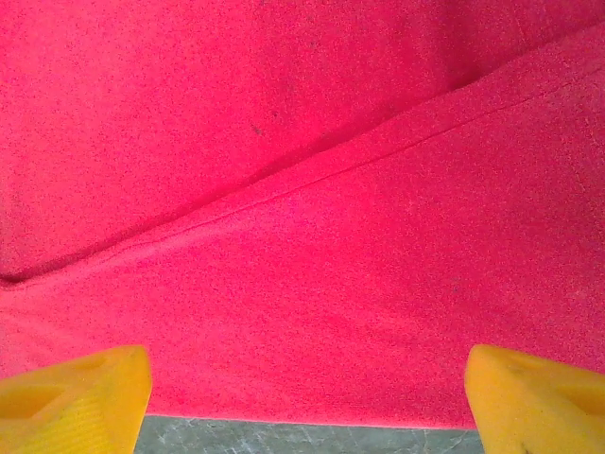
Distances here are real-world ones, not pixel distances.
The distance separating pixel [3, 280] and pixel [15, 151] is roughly 13 centimetres.
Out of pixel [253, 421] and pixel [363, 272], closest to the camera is pixel [363, 272].
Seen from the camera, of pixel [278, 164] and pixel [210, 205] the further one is pixel [210, 205].
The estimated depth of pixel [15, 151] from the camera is 25 centimetres.
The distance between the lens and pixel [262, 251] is 17 centimetres.
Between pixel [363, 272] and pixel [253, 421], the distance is 12 centimetres.
